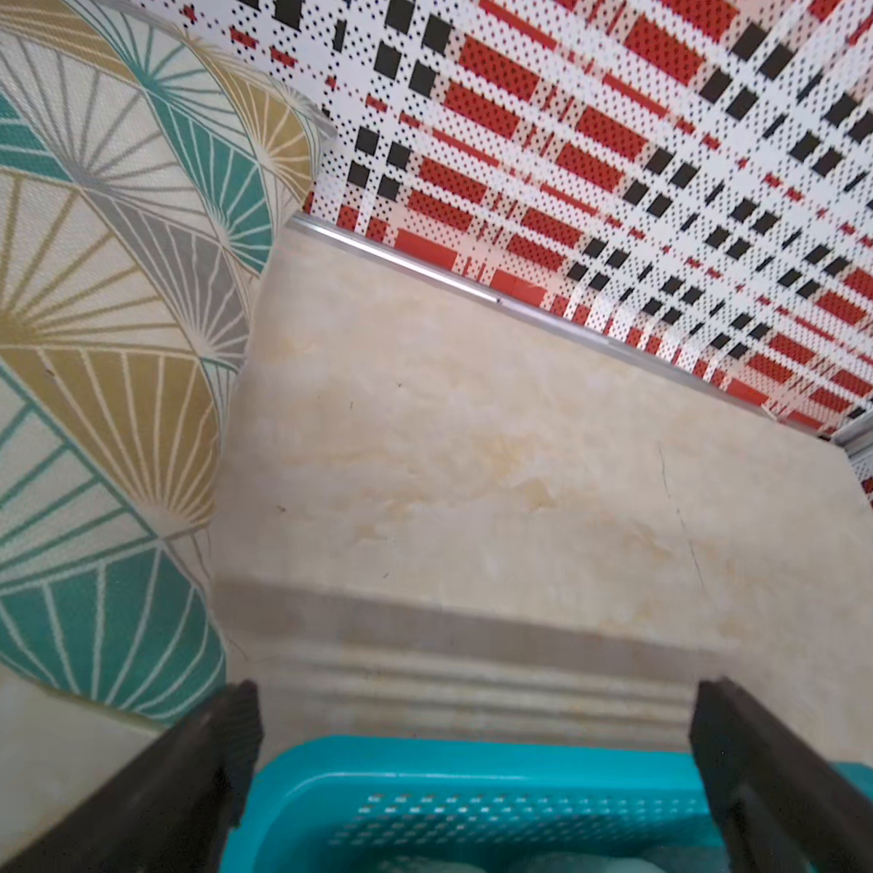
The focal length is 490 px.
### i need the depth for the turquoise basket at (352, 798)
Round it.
7 in.

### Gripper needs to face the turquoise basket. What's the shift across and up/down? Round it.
Left 2 in / down 4 in.

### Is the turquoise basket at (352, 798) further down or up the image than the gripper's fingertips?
Down.

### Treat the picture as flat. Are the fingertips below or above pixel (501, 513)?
Below.

